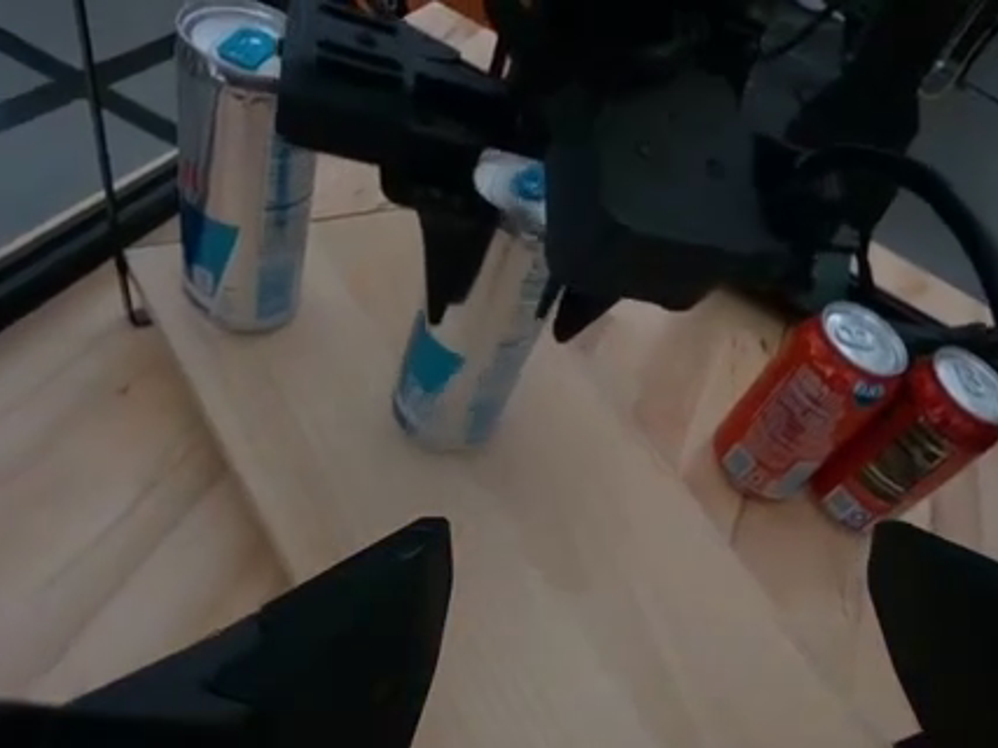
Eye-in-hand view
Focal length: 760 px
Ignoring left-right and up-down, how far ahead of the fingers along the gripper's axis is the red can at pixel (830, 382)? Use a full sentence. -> The red can at pixel (830, 382) lies ahead of the gripper tips, along the gripper axis, by 11.5 in.
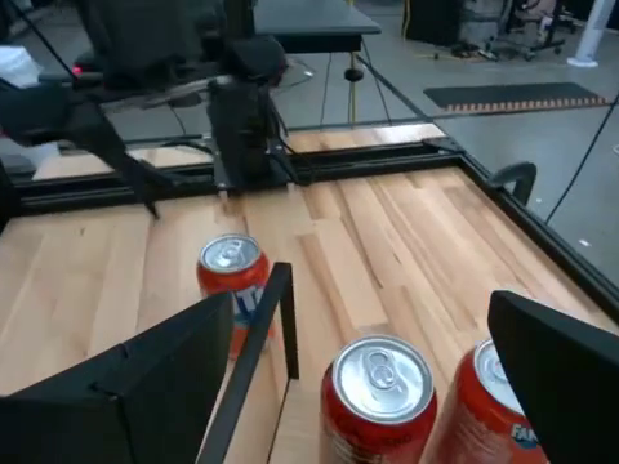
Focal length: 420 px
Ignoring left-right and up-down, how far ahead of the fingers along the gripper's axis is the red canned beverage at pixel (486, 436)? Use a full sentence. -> The red canned beverage at pixel (486, 436) lies ahead of the gripper tips, along the gripper axis, by 3.0 in.
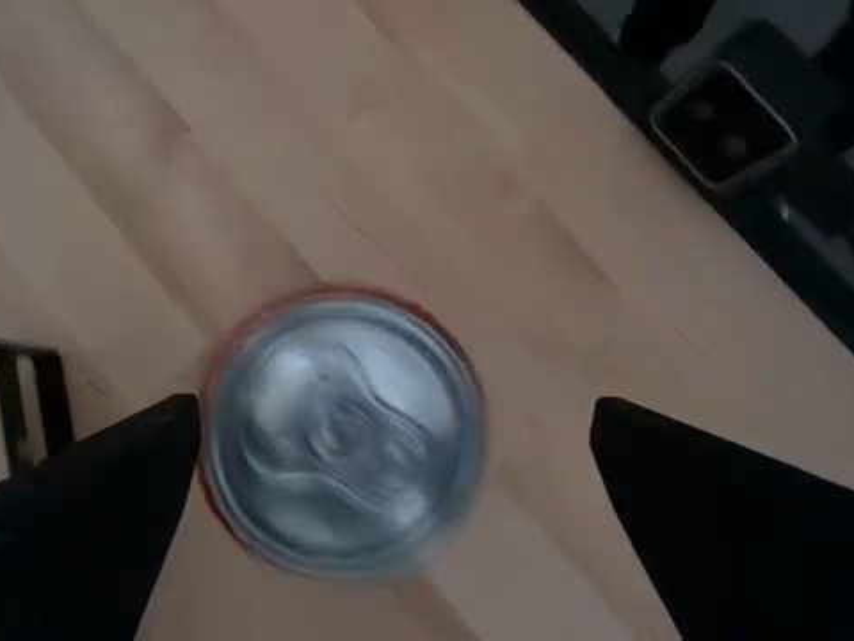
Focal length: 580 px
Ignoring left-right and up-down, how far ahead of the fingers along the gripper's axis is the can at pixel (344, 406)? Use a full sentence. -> The can at pixel (344, 406) lies ahead of the gripper tips, along the gripper axis, by 3.7 in.
